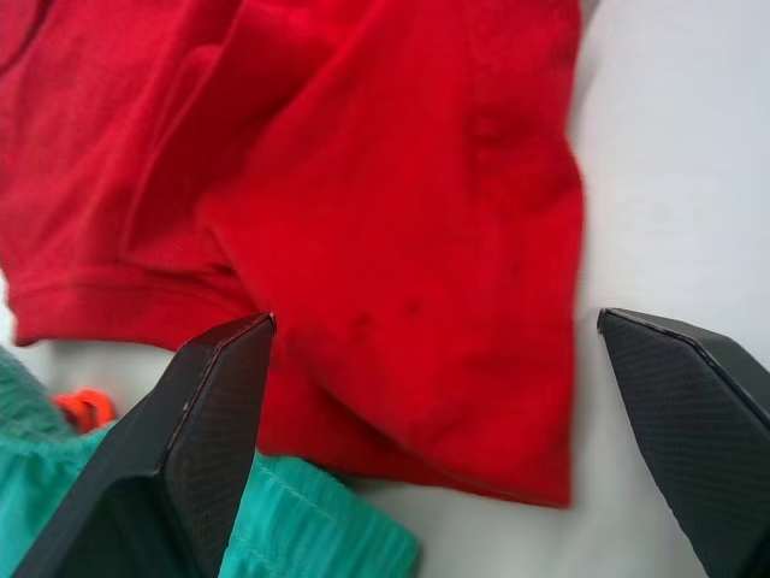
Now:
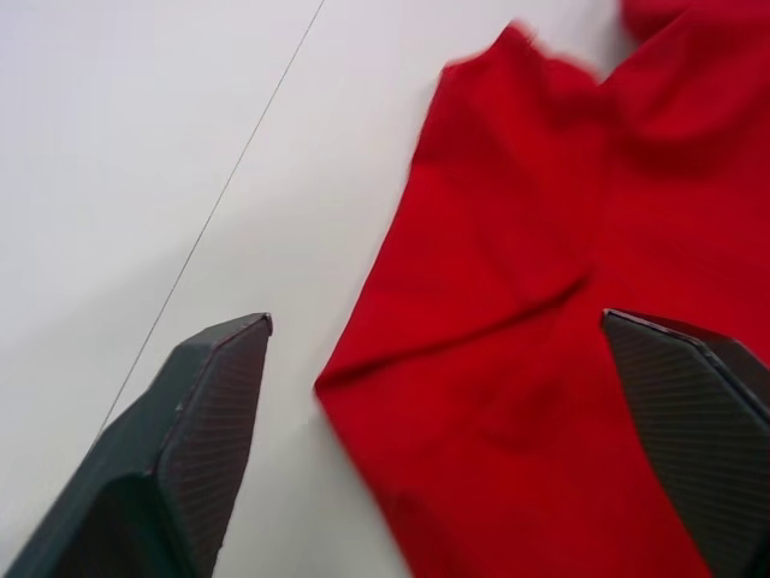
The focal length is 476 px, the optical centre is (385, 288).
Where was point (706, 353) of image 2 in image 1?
on the gripper
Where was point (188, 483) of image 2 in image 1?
on the gripper
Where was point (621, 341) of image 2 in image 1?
on the gripper
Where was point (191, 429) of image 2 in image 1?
on the gripper
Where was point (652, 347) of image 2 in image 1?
on the gripper
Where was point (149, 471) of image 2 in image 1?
on the gripper
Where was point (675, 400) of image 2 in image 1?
on the gripper
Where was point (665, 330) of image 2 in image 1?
on the gripper
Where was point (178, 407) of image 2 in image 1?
on the gripper
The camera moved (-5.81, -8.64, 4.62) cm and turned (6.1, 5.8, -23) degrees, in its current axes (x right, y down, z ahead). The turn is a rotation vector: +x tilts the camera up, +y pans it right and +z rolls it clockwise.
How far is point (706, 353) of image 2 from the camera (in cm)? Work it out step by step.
In image 1: it moves with the camera, so can't triangulate
Depth ≈ 6.9 cm
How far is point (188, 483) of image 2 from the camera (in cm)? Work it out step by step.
In image 1: it moves with the camera, so can't triangulate
Depth ≈ 6.0 cm
